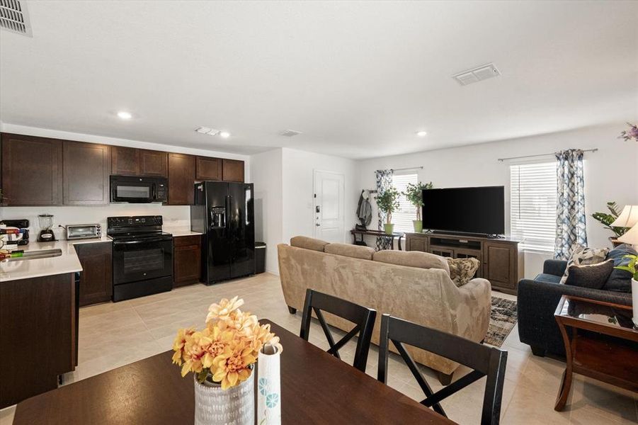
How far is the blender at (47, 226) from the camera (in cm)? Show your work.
Edges: (46, 214), (46, 241)
True size ~ 38.5 cm
Apparent size = 241 - 214 = 27 px
Focal length ~ 290 px
Distance from the camera = focal length * true size / apparent size = 290 * 38.5 / 27 = 413.5 cm
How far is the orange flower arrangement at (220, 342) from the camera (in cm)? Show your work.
Edges: (182, 376), (257, 316)
True size ~ 24.0 cm
Apparent size = sqrt((257 - 182)**2 + (376 - 316)**2) = 96 px
Distance from the camera = focal length * true size / apparent size = 290 * 24.0 / 96 = 72.5 cm
